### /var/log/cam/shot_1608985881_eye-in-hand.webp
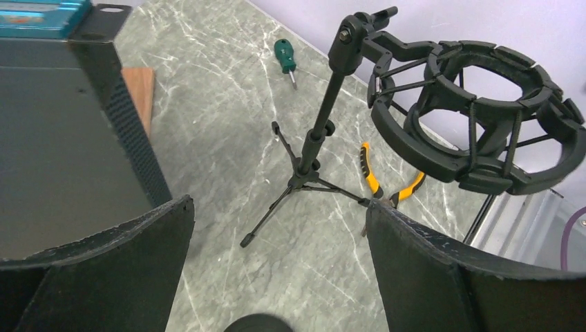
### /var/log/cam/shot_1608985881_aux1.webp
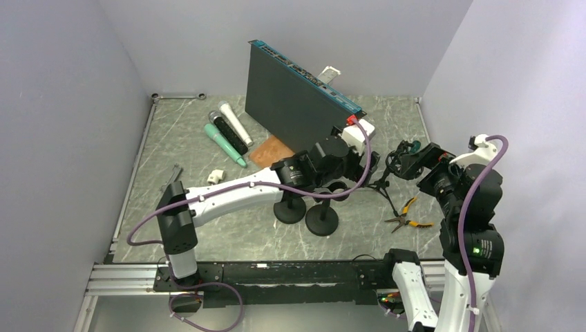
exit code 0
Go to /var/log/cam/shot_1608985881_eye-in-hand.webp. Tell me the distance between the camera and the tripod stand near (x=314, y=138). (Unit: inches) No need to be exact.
12
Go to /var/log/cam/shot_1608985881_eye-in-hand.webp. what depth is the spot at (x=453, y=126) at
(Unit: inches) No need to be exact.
20
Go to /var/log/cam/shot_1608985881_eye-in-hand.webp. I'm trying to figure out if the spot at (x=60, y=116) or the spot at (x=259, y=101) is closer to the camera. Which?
spot at (x=60, y=116)
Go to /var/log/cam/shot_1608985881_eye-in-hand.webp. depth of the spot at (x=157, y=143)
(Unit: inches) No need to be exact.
18
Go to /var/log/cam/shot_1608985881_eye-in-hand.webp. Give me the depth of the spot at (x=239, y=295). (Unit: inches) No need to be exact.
15
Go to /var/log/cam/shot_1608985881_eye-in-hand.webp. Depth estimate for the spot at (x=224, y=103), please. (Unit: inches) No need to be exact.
20
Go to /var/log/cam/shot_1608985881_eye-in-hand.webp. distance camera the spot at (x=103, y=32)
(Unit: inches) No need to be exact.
6
